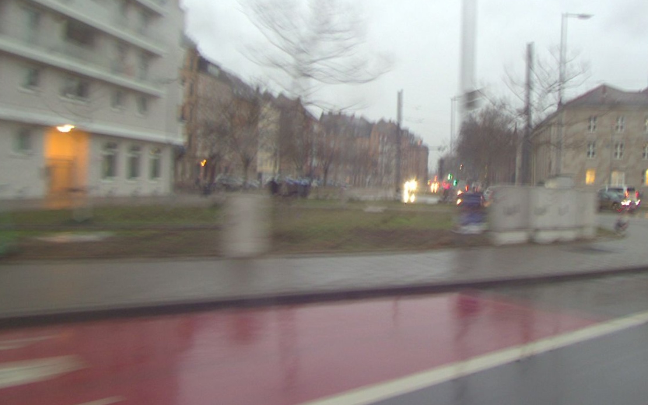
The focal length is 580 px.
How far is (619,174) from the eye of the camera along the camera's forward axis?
77.1 m

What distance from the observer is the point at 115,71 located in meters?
35.9

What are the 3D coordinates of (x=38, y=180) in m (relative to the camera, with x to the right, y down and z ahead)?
(-14.89, -1.13, 31.23)

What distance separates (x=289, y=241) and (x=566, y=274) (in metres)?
5.91

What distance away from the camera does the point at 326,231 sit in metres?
15.7

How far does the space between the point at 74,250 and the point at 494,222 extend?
30.5 ft

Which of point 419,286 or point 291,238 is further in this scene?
point 291,238

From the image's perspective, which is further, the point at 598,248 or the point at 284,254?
the point at 598,248

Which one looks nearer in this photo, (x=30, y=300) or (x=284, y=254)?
(x=30, y=300)

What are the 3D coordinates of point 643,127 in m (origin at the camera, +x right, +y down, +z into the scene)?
(43.36, -9.78, 75.96)

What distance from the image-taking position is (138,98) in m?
40.2

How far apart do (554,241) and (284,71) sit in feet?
26.0

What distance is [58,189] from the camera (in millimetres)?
35659

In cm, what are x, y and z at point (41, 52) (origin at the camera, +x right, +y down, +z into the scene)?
(-1400, -717, 2952)

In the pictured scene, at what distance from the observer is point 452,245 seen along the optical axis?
506 inches

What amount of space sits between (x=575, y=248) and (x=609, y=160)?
72.3 metres

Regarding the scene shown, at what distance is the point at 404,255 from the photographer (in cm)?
1111

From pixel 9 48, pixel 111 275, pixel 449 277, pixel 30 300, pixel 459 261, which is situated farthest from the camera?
pixel 9 48

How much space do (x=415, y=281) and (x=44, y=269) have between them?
18.4 feet

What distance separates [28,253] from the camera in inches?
401

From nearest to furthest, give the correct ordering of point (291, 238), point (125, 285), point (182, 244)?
1. point (125, 285)
2. point (182, 244)
3. point (291, 238)

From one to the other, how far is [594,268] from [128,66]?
32.8 m

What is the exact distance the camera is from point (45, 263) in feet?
30.7
